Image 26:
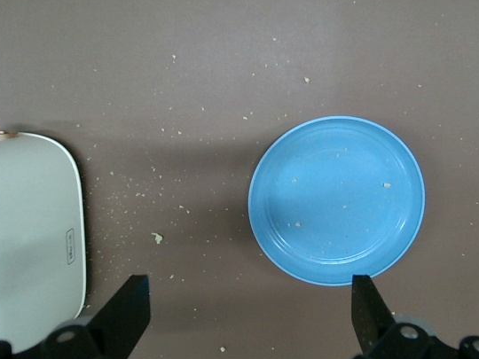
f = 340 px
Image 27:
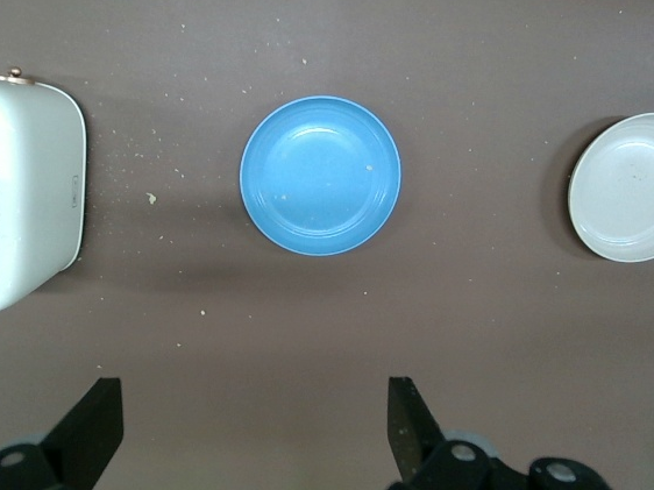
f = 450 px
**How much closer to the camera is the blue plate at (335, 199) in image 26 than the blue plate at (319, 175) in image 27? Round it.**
7 inches

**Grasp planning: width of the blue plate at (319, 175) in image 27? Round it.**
8 inches

